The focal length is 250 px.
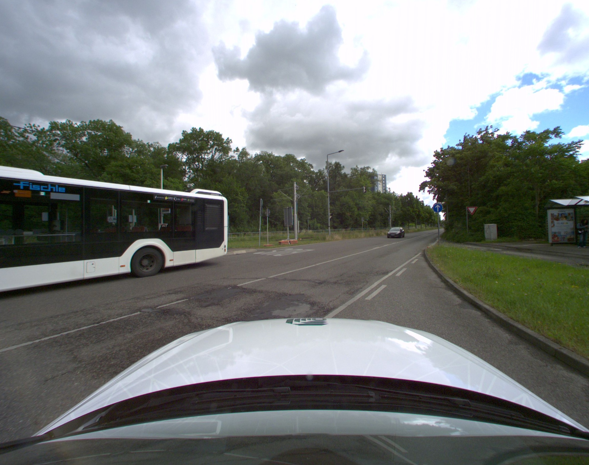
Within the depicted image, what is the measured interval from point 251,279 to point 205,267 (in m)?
3.65

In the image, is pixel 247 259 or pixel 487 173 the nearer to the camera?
pixel 247 259

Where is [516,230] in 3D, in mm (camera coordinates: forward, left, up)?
(18717, -17306, 119)

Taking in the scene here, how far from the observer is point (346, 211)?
68.4 metres

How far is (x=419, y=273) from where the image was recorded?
309 inches

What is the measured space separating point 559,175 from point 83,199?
2752 centimetres

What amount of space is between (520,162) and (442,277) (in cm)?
1820

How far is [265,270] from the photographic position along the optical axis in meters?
9.27

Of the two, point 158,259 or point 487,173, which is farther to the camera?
point 487,173

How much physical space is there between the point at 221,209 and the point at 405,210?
63.0m

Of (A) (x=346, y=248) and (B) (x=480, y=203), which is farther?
(B) (x=480, y=203)

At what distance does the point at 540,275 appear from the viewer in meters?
6.14

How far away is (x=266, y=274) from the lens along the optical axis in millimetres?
8236

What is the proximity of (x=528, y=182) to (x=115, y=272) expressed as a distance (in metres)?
26.7

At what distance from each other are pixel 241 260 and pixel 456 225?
2310 cm

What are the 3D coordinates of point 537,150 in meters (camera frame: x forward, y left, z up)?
(17.10, -17.57, 5.82)

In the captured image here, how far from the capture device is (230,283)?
714 centimetres

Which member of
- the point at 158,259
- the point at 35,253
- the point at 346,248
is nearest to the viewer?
the point at 35,253

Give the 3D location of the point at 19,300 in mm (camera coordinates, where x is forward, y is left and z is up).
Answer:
(5893, 6195, -1516)

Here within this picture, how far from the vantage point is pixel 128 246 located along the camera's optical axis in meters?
7.73

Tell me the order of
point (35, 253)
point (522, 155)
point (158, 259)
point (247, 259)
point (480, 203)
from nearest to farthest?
1. point (35, 253)
2. point (158, 259)
3. point (247, 259)
4. point (522, 155)
5. point (480, 203)

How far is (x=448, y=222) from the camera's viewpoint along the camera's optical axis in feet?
94.5

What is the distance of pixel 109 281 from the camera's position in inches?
305
